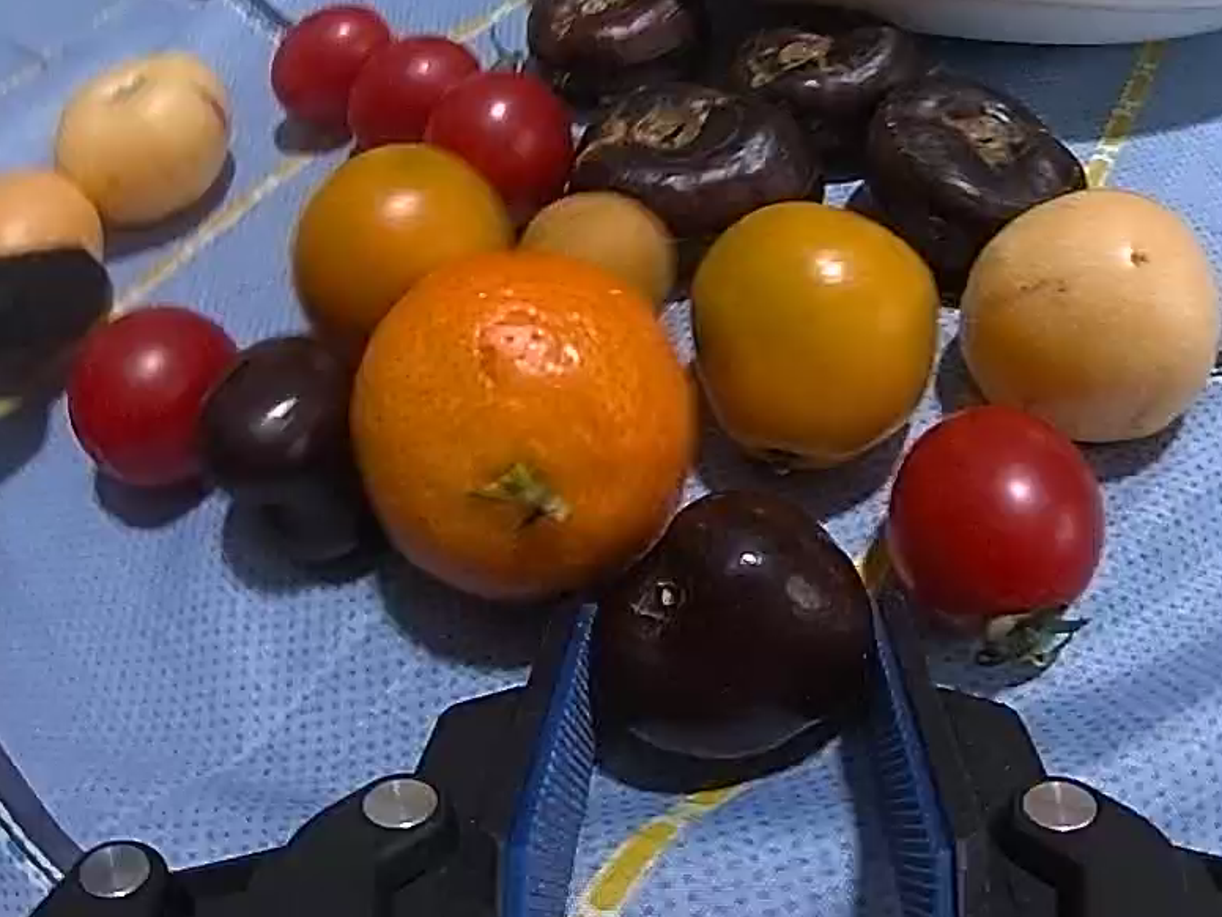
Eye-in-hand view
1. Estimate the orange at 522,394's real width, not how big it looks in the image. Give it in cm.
About 4.3 centimetres across.
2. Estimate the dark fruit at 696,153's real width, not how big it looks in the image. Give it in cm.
About 4.6 centimetres across.
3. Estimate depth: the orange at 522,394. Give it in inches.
Approximately 4.3 inches.
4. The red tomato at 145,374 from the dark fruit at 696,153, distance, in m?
They're about 0.101 metres apart.
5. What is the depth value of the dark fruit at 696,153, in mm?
Approximately 168 millimetres.
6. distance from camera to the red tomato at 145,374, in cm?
I'd say 13.3 centimetres.
